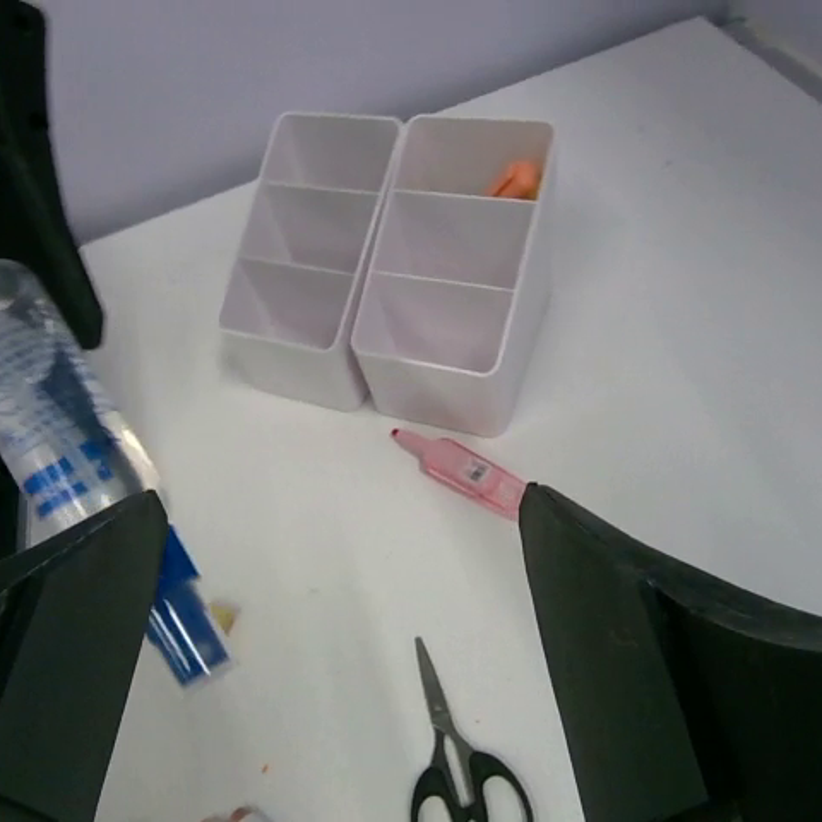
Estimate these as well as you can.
With the gripper as reference, the black-handled scissors sits to the right.
For the fingers to line up with the pink marker, the hand should shift 6 cm to the right.
